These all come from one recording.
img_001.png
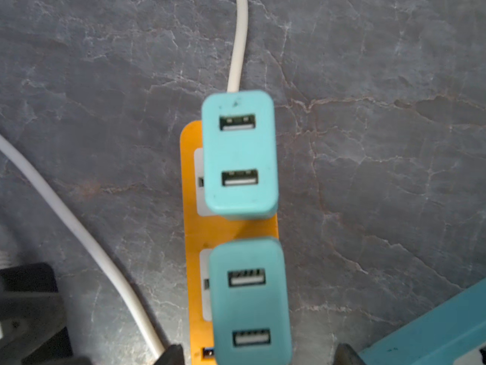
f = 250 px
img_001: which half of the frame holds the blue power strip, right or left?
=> right
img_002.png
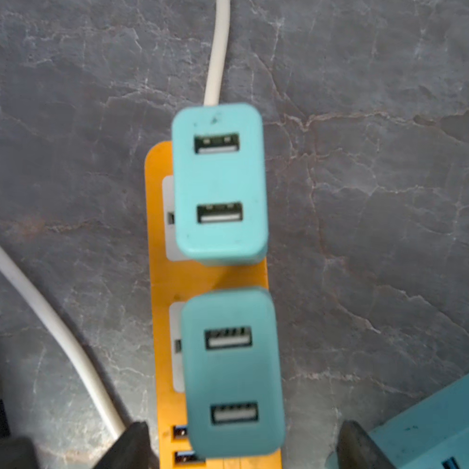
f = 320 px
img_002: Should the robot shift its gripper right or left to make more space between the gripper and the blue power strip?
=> left
